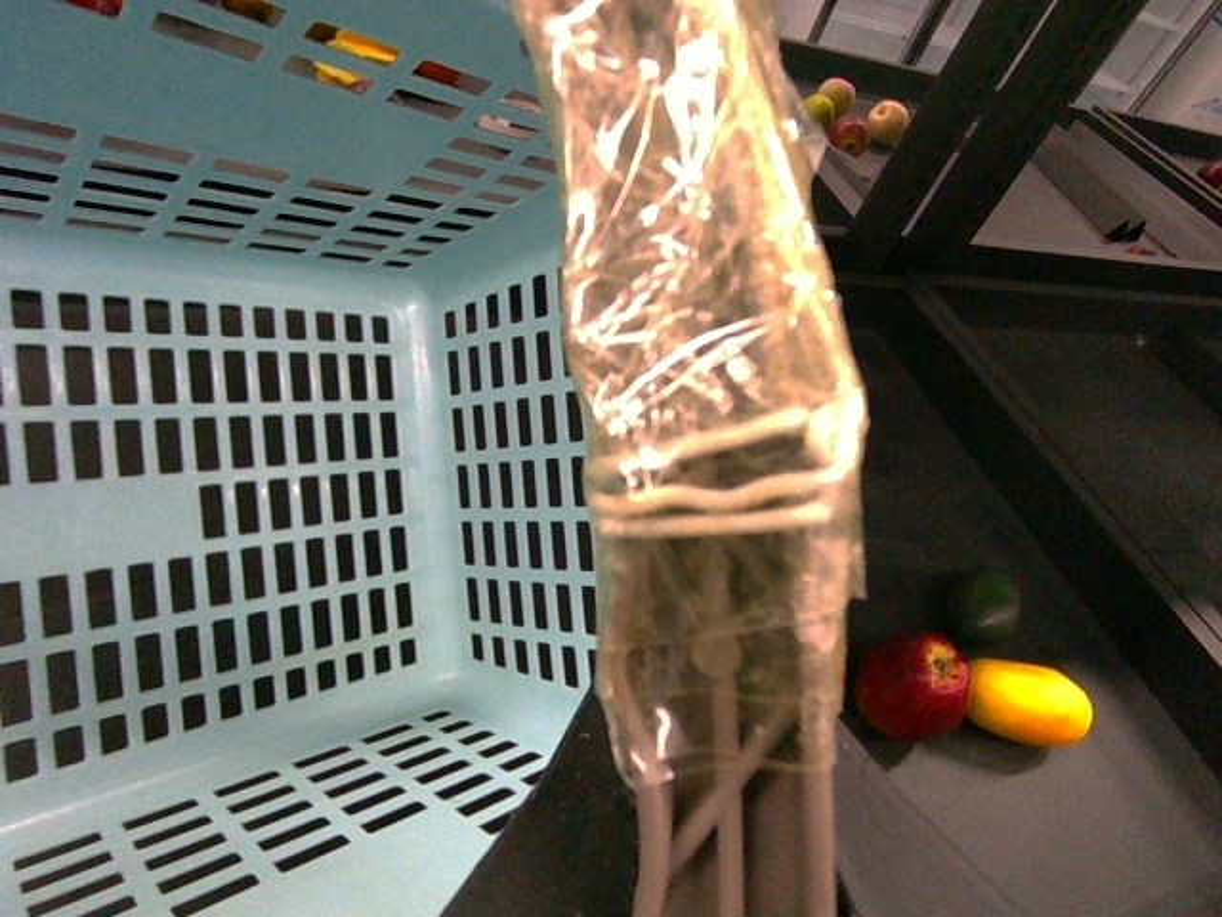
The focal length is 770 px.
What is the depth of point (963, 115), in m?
0.823
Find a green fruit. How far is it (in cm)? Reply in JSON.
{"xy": [988, 604], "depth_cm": 66.3}
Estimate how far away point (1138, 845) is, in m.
0.594
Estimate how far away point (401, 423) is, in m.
0.359
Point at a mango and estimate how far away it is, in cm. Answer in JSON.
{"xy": [1030, 702], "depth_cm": 59.6}
